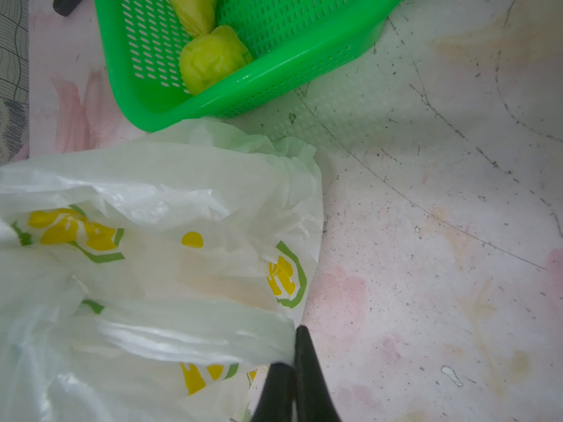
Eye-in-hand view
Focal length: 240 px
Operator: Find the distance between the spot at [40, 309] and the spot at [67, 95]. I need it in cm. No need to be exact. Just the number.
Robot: 50
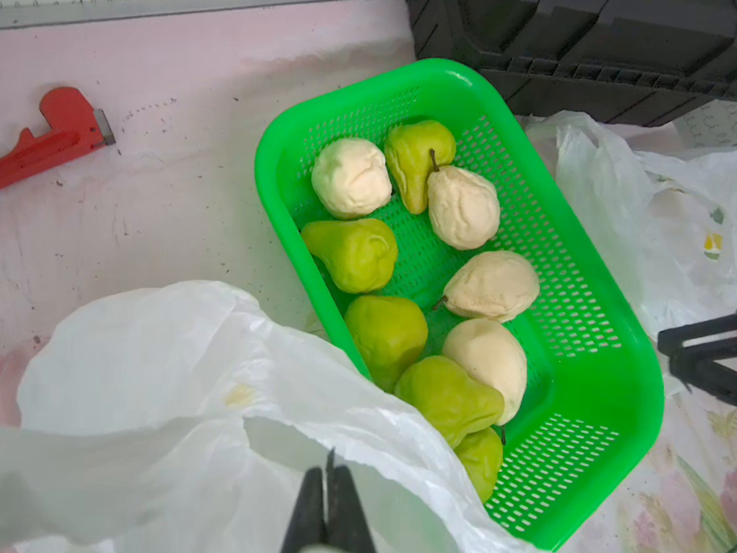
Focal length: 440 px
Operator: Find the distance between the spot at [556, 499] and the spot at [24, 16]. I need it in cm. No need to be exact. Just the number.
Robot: 63
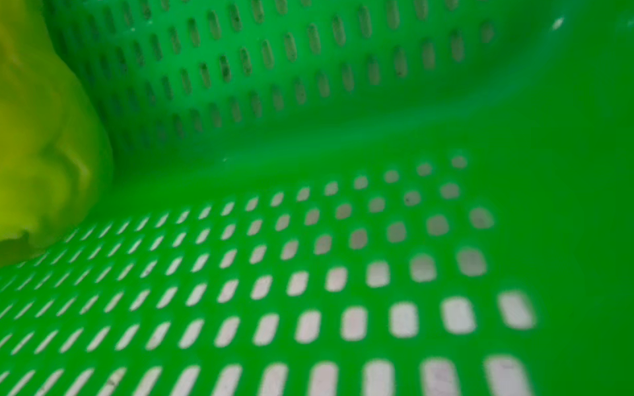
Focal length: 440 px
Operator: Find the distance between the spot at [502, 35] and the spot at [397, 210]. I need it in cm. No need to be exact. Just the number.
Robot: 6
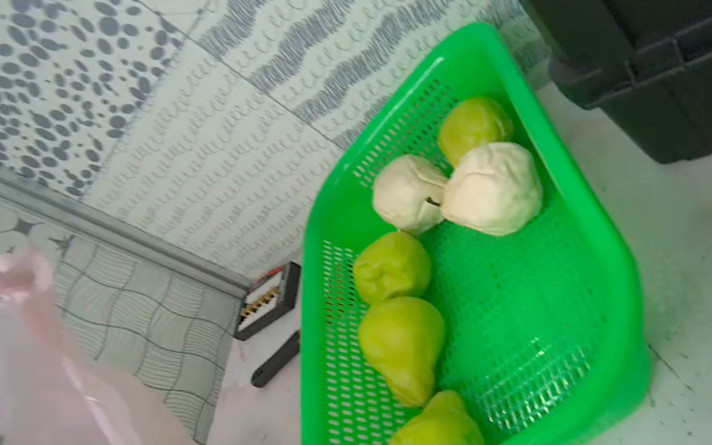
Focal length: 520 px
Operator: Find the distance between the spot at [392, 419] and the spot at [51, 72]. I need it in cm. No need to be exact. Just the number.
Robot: 53
